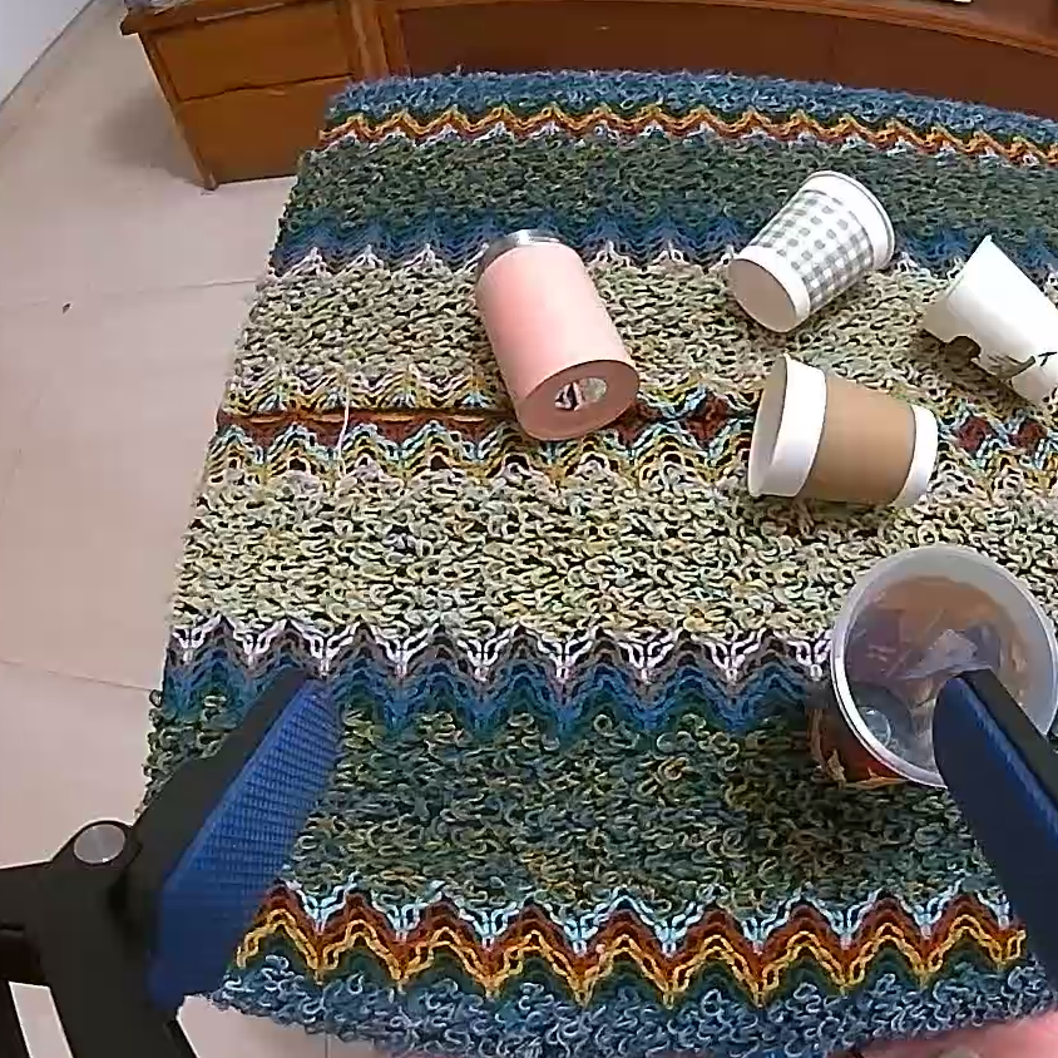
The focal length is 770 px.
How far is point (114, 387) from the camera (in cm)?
119.7
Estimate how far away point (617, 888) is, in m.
0.311
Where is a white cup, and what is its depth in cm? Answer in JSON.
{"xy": [1000, 319], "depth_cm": 39.5}
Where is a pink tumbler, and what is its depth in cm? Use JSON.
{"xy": [558, 337], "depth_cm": 37.1}
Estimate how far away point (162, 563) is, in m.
1.048
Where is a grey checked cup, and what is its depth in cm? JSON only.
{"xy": [812, 251], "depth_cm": 41.0}
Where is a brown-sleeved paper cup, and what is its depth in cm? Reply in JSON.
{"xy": [845, 438], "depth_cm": 35.2}
